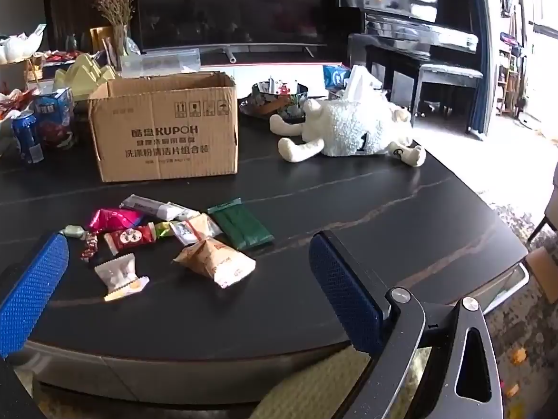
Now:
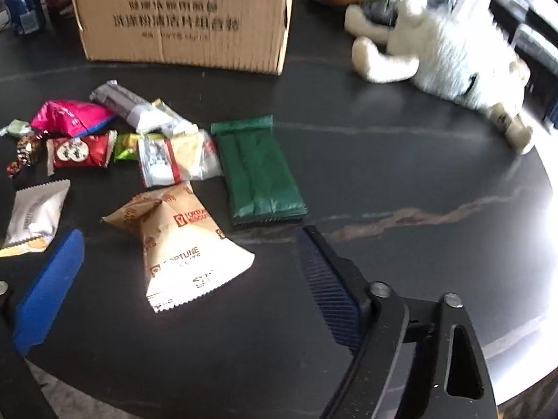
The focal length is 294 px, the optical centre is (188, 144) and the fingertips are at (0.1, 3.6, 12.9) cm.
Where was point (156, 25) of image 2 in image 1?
[155, 155]
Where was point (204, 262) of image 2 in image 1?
[235, 263]
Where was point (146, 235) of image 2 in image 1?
[203, 257]
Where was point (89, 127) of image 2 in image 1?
[133, 222]
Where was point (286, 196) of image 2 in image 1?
[261, 233]
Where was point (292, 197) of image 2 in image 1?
[264, 233]
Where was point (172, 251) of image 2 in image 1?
[219, 259]
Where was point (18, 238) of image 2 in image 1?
[121, 284]
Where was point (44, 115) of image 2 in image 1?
[98, 218]
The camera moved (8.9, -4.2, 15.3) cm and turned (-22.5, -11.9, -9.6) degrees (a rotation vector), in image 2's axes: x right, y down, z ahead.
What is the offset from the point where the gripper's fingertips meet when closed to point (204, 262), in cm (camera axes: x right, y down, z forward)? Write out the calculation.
Match in image 1: (235, 263)
Lens distortion: too large to triangulate
Estimated depth ≈ 14.4 cm
Right of the camera ≈ 0.8 cm
Down from the camera ≈ 6.2 cm
From the fingertips = (right, down, depth) − fingertips = (0.8, 6.2, 14.4) − (0.1, 3.6, 12.9) = (0.7, 2.6, 1.5) cm
Between the fingers? no
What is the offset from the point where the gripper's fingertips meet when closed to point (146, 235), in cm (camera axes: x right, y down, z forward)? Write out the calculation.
Match in image 1: (203, 257)
Lens distortion: small
Corrected for the turn = (203, 257) rotated by (22.5, 11.9, 9.6) degrees = (254, 144)
Disparity in x = 254 − 146 = 108 px
Pixels from centre = 254 − 188 = 66 px
Depth = (focal length × move right − pixels from centre × move ahead) ÷ disparity = (294 × 8.9 − 66 × 15.3) ÷ 108 = (2616.6 − 1009.8) ÷ 108 = 1606.8 ÷ 108 = 14.9 cm
Right of the camera ≈ -2.2 cm
Down from the camera ≈ 4.8 cm
From the fingertips = (right, down, depth) − fingertips = (-2.2, 4.8, 14.9) − (0.1, 3.6, 12.9) = (-2.3, 1.2, 2.0) cm
Between the fingers? no
